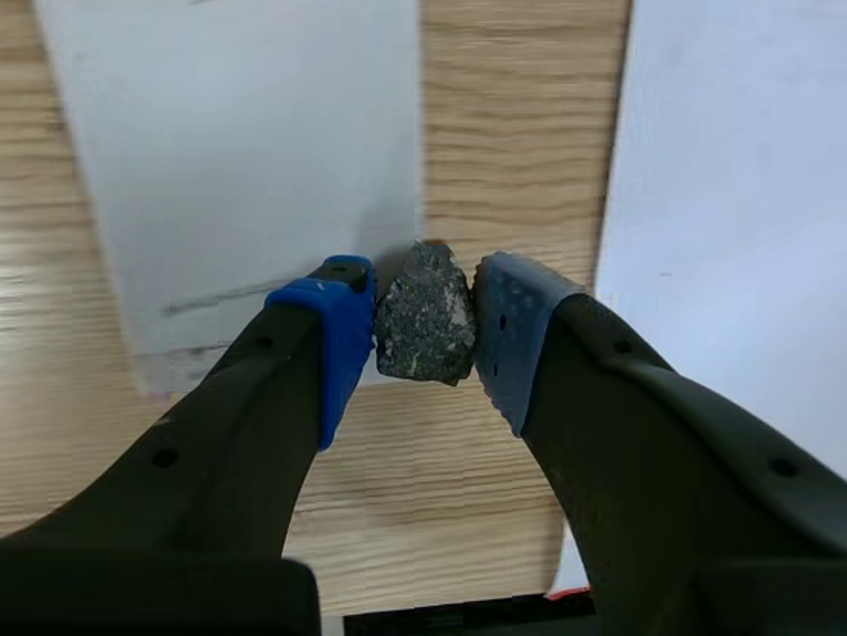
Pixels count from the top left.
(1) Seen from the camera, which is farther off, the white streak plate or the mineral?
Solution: the mineral
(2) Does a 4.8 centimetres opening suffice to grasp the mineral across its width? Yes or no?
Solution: yes
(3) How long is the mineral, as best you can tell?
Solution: approx. 3.1 centimetres
